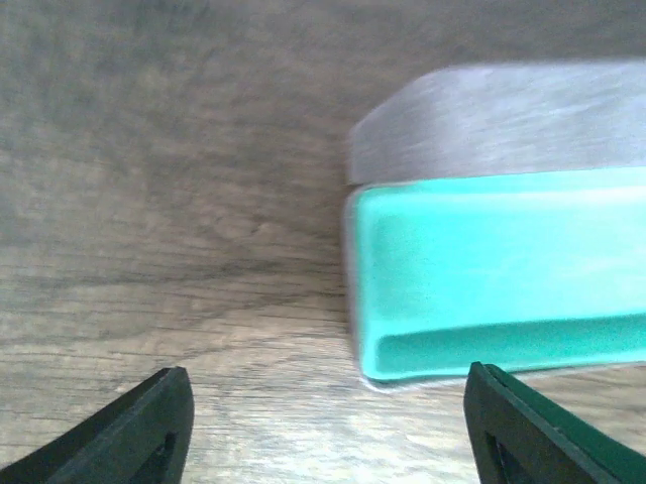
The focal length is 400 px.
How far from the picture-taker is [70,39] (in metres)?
0.132

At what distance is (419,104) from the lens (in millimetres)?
61

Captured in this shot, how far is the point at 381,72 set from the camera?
0.142m

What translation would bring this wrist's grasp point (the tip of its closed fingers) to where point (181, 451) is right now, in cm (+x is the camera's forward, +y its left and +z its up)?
(-0.6, 3.4, -1.2)

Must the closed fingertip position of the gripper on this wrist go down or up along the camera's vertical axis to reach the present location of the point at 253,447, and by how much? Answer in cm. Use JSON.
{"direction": "down", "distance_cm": 3.6}

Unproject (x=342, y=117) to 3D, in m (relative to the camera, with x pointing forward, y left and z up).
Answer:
(0.141, -0.006, 0.046)

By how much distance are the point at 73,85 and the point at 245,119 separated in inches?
2.30

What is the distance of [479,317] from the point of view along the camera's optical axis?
0.144 meters

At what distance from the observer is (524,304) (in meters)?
0.146

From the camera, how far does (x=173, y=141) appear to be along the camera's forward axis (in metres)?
0.135

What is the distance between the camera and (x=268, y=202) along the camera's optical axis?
13.8 centimetres

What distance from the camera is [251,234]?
5.40 inches

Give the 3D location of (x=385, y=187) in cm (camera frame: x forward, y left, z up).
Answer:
(13.3, -2.0, 2.0)

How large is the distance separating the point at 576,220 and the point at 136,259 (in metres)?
0.161

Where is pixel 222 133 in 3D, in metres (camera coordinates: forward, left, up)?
(0.136, 0.036, 0.039)

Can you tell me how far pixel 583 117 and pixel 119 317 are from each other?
13.8cm

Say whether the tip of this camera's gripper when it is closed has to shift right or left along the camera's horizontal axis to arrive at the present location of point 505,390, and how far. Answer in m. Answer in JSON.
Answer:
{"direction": "right", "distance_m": 0.034}

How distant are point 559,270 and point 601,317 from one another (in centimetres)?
2.4

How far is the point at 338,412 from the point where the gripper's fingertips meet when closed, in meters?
0.051

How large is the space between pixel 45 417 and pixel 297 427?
84mm

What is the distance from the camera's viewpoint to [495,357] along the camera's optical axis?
0.442 ft
